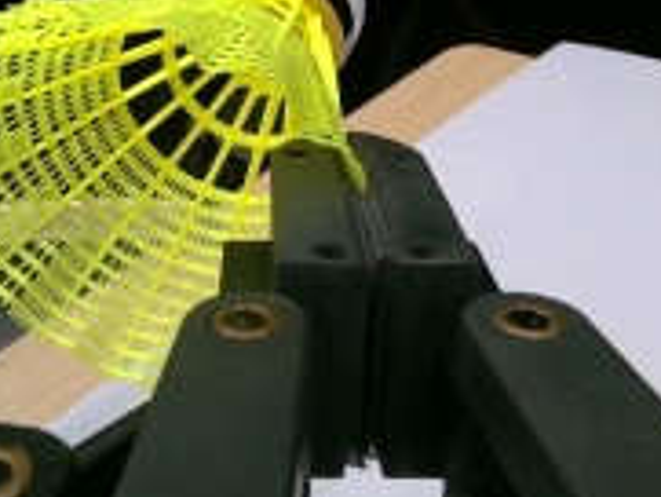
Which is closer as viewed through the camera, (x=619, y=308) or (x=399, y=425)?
(x=399, y=425)

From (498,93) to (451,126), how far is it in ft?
0.173

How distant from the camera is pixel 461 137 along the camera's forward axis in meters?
0.536

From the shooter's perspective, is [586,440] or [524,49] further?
[524,49]

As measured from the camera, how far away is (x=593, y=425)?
0.206 feet

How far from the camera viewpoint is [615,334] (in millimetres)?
390

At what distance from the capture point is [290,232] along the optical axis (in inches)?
3.57

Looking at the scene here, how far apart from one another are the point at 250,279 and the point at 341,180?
0.021 m

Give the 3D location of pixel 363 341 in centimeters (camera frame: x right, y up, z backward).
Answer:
(0.3, -1.0, -8.6)

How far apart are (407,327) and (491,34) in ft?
4.829

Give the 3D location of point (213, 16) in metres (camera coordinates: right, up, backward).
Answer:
(-0.018, 0.036, -0.119)

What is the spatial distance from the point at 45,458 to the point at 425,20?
1494mm

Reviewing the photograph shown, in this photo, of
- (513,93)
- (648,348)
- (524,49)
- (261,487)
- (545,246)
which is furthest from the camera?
(524,49)

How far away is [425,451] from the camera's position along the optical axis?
8.9 centimetres

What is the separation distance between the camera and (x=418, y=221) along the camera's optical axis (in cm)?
9.4

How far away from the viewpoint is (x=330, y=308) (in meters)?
0.085

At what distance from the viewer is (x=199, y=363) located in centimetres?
6.9

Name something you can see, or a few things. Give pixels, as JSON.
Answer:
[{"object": "yellow shuttlecock", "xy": [118, 155]}]
